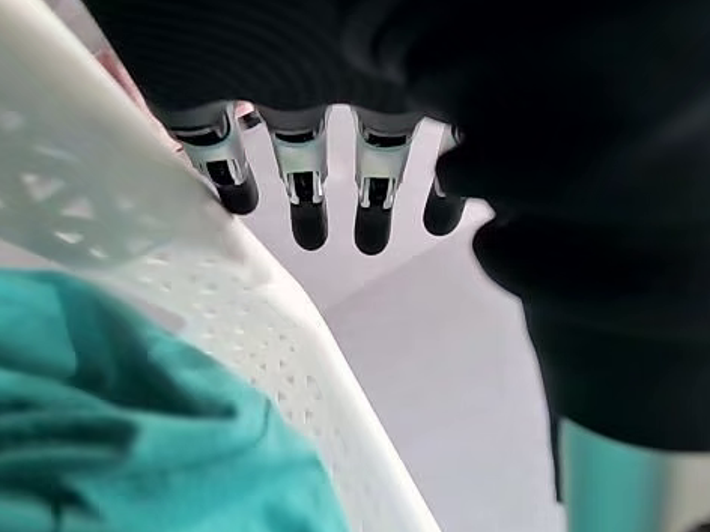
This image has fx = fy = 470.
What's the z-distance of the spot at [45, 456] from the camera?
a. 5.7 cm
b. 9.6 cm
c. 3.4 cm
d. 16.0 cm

b

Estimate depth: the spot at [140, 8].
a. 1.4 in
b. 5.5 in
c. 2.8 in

c

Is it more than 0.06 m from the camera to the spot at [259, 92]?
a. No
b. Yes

b

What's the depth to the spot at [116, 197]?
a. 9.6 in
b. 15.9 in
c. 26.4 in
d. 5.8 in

d

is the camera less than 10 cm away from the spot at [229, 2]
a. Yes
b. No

a

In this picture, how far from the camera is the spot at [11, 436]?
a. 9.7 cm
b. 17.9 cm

a

